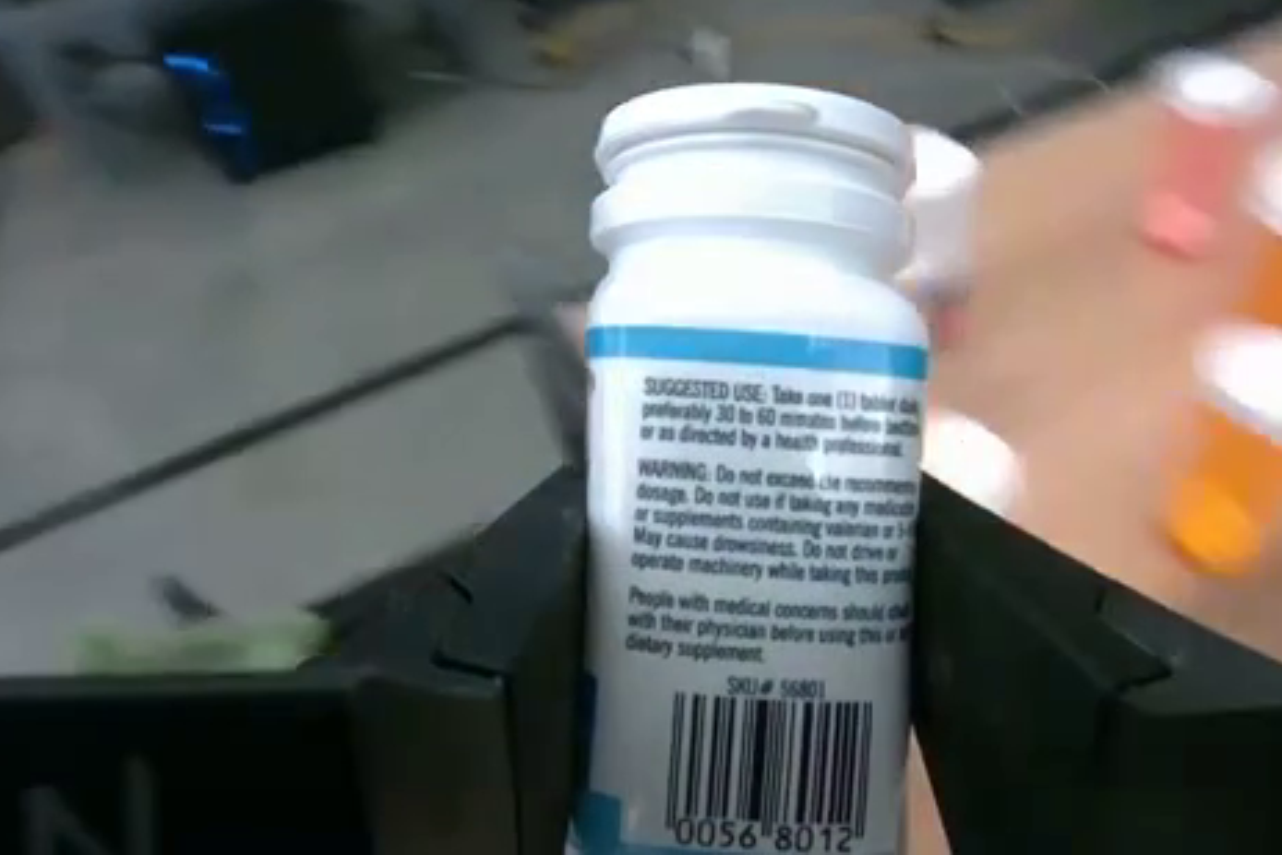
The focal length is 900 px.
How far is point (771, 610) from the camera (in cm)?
8.6
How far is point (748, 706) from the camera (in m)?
0.09
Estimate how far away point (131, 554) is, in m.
1.54
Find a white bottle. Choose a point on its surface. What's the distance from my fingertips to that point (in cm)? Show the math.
Where the fingertips would meet: pixel (742, 522), depth ~ 11.0 cm
White bottle: pixel (757, 333), depth ~ 8.7 cm
Forward = object depth - fingertip depth = 8.7 - 11.0 = -2.3 cm
Right of the fingertips ~ -0.1 cm
Down from the fingertips ~ -2.2 cm
Total distance = sqrt(forward**2 + right**2 + down**2) = sqrt((-2.3)**2 + (-0.1)**2 + (-2.2)**2) = 3.2 cm
